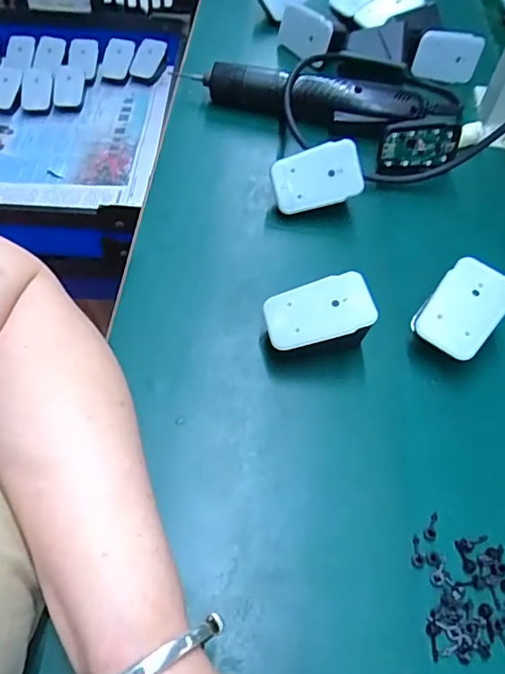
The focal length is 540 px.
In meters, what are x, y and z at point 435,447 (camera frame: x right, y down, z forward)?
(0.116, 0.071, 0.344)

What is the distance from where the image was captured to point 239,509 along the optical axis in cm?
31.2

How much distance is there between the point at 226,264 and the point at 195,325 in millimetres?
61

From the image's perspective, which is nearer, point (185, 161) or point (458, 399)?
point (458, 399)

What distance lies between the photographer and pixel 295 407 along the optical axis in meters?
0.352

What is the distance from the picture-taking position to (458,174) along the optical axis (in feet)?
1.560

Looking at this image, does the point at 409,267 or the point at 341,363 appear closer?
the point at 341,363

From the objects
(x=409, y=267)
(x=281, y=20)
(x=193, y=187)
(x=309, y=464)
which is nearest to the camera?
(x=309, y=464)

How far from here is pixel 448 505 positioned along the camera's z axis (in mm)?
321

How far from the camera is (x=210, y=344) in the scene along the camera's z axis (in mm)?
368

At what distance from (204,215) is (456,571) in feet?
1.006

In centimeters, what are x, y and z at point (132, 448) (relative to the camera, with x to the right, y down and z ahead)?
(-5.4, 5.1, 24.4)

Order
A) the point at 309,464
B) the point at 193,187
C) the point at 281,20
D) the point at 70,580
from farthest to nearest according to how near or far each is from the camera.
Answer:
the point at 281,20
the point at 193,187
the point at 309,464
the point at 70,580

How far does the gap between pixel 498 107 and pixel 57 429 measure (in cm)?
49.7

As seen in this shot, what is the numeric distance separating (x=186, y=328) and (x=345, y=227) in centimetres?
15.6

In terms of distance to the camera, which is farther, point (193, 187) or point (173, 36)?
point (173, 36)

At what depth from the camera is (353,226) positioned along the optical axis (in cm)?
43.3

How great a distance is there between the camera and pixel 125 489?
227mm

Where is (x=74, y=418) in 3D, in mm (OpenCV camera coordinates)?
(-78, 35, 235)

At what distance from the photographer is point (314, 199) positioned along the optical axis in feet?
1.398

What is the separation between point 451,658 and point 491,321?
0.199 meters

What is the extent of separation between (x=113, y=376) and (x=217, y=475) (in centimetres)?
9.6

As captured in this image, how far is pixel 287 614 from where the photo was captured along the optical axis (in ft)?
0.930
